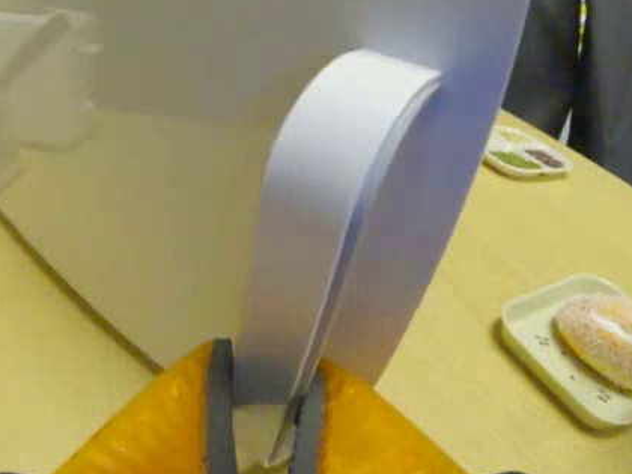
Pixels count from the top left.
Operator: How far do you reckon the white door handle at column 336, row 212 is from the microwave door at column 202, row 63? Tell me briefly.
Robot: Estimated: 7.6 centimetres.
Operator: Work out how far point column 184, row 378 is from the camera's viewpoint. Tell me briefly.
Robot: Depth: 12.3 centimetres.
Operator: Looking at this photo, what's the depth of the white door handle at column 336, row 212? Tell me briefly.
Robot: Close to 9.0 centimetres.
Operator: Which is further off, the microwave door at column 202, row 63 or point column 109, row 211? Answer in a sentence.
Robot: The more distant is point column 109, row 211.
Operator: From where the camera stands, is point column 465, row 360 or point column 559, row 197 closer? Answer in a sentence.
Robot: I'd say point column 465, row 360.
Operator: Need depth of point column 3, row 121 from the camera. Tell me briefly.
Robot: Somewhere near 25.3 centimetres.
